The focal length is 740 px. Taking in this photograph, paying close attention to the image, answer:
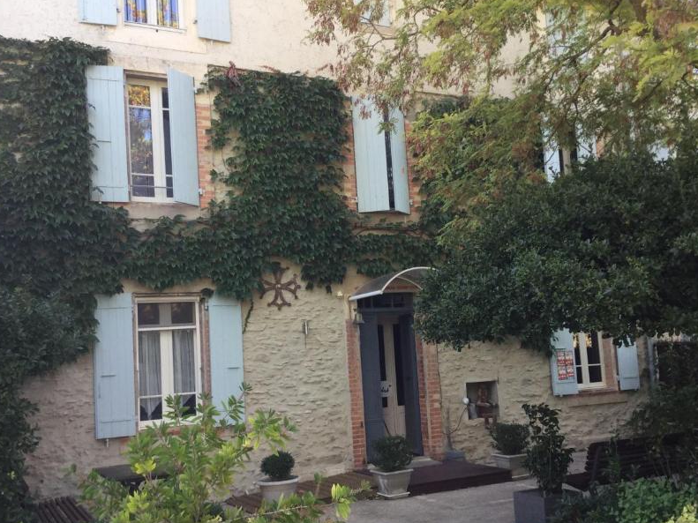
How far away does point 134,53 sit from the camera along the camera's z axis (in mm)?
9634

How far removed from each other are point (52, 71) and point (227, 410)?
6.58 metres

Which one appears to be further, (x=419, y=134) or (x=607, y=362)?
(x=607, y=362)

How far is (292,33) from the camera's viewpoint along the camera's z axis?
10.6 meters

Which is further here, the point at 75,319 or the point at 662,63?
the point at 75,319

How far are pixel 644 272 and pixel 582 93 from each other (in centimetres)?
388

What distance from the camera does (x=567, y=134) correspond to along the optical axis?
8.21 metres

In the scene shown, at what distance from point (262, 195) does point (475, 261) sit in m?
4.39

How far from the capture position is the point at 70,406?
8.62 metres

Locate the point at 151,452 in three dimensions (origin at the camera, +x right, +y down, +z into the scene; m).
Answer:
(-0.92, 0.89, 3.42)

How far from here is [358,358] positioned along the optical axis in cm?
1027

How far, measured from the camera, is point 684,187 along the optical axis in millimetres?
5289

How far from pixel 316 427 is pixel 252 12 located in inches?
228

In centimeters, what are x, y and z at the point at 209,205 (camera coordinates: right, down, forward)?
(-181, -72, 965)

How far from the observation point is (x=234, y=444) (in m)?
3.45

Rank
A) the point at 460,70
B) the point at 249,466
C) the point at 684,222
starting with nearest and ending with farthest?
the point at 684,222
the point at 460,70
the point at 249,466

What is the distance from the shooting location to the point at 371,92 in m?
8.73

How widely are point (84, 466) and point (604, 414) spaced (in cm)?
792

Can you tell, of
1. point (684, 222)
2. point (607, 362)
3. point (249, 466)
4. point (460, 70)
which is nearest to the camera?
point (684, 222)

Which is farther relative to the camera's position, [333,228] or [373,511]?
[333,228]

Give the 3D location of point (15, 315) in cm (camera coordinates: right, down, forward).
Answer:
(-294, 48, 657)

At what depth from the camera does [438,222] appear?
35.7 feet

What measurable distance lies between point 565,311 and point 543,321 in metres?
0.41
